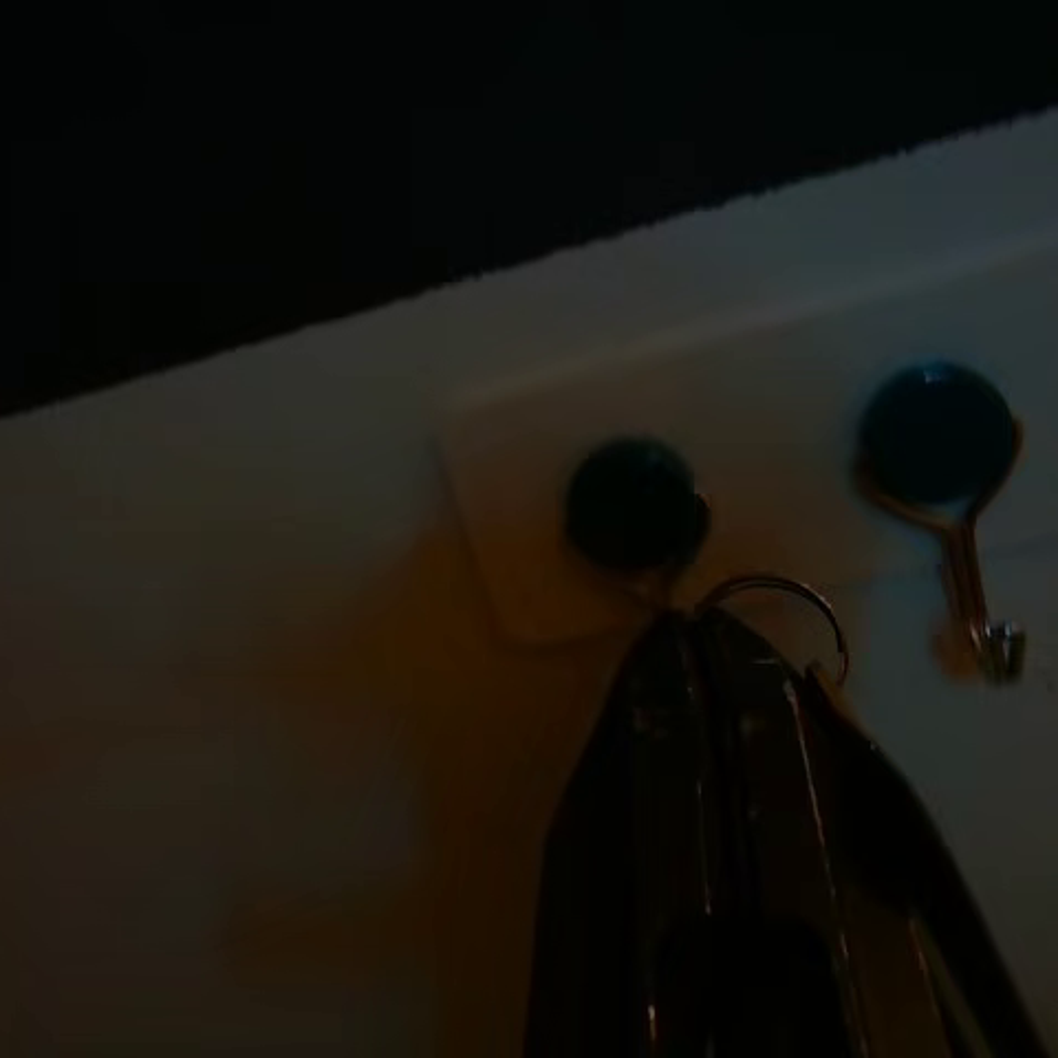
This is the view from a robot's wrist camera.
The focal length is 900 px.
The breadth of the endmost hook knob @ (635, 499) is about 0.021 m.
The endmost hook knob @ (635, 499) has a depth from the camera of 0.136 m.
